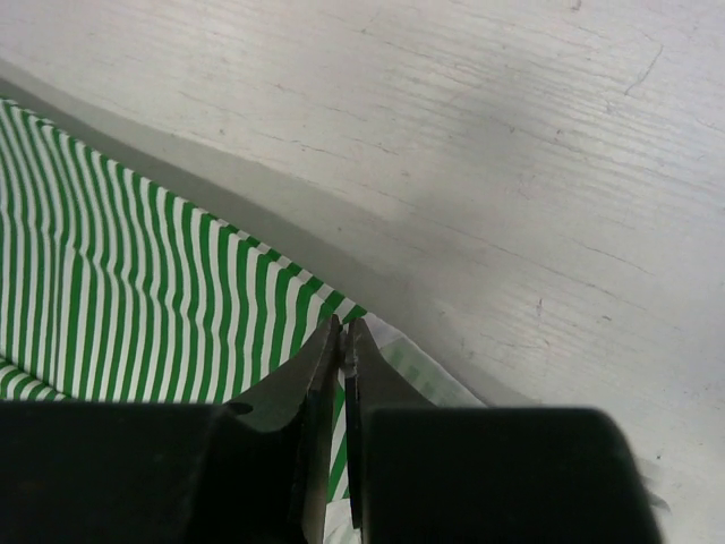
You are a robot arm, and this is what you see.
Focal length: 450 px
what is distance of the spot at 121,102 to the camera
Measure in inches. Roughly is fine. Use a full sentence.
The spot at 121,102 appears at a camera distance of 8 inches.
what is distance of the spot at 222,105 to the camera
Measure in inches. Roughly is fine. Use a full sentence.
The spot at 222,105 appears at a camera distance of 7 inches.
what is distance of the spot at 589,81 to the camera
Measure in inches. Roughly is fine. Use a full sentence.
The spot at 589,81 appears at a camera distance of 6 inches.
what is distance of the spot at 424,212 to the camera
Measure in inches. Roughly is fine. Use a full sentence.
The spot at 424,212 appears at a camera distance of 7 inches.
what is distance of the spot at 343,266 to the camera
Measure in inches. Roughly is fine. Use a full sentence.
The spot at 343,266 appears at a camera distance of 8 inches.
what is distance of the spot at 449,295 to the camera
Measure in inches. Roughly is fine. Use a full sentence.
The spot at 449,295 appears at a camera distance of 7 inches.
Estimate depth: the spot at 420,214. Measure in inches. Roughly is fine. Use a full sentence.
The range from the camera to the spot at 420,214 is 7 inches.
